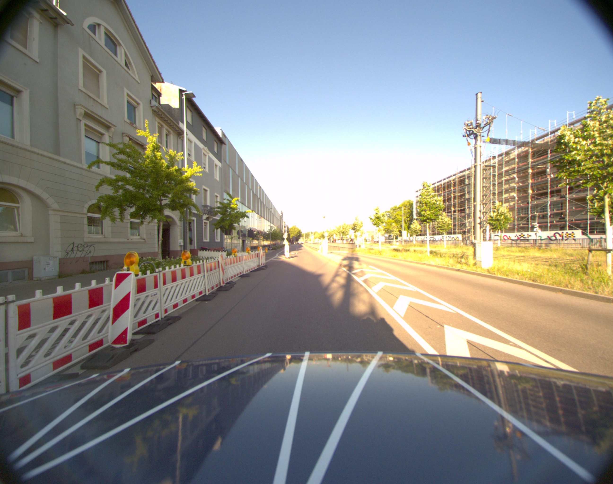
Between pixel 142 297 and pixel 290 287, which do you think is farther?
pixel 290 287

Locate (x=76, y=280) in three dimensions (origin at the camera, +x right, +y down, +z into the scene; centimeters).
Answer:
(-1000, 156, 932)

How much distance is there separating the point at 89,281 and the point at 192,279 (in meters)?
7.38

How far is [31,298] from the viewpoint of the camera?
6.59 meters

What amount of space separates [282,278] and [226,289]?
9.65 feet

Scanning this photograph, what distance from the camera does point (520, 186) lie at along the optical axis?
43.5 meters

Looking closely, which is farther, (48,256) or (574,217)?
(574,217)

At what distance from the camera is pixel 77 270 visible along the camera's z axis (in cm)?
998

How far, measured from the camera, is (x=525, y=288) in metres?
6.55

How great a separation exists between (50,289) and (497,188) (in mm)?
69092

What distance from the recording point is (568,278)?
7.44 m

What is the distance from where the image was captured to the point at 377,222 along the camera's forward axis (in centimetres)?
2657

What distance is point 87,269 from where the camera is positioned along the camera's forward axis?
10404mm

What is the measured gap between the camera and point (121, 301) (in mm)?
3015

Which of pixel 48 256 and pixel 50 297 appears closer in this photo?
pixel 50 297

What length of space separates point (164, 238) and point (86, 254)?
8027 mm

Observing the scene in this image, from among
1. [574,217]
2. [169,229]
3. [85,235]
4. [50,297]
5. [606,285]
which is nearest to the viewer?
[606,285]

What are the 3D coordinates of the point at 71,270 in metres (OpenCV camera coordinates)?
(-10.66, 1.20, 9.73)

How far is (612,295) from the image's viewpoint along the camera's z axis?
508 cm

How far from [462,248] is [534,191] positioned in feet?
117

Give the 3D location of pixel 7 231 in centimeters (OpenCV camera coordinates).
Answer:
(-1144, -50, 821)

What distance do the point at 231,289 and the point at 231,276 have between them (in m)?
1.08

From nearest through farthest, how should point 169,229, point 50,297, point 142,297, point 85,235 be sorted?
point 142,297 → point 50,297 → point 85,235 → point 169,229
